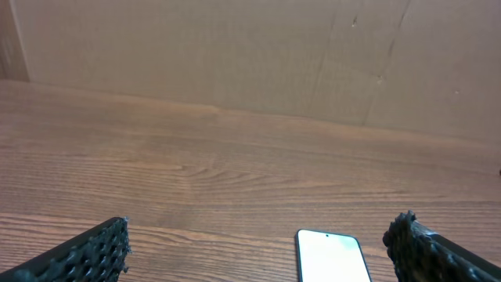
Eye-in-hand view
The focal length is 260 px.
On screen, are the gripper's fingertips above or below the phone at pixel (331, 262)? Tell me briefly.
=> The gripper's fingertips appear above the phone at pixel (331, 262) in the picture.
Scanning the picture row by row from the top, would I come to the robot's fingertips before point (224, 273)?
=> Yes.
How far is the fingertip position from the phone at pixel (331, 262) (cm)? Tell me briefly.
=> Around 22.6 cm, I'd say.
